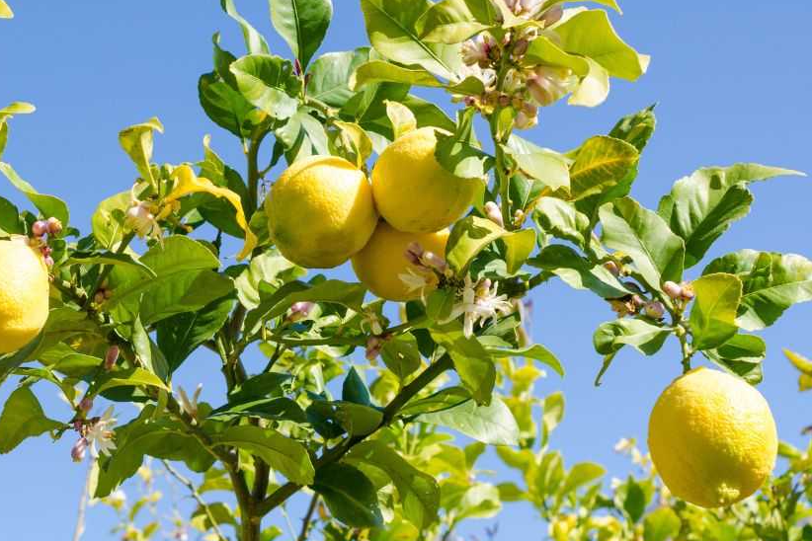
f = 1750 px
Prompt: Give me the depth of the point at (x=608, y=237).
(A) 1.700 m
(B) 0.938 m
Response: (B)

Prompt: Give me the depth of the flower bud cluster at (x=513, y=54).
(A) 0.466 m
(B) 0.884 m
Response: (B)

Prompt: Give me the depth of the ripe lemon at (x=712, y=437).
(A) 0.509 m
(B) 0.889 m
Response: (B)

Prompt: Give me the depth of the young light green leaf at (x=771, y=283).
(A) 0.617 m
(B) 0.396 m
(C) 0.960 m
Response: (C)

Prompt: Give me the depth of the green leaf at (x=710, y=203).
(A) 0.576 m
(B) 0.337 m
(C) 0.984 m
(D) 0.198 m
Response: (C)

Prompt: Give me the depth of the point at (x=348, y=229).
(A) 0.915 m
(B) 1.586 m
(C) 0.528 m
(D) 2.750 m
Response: (A)

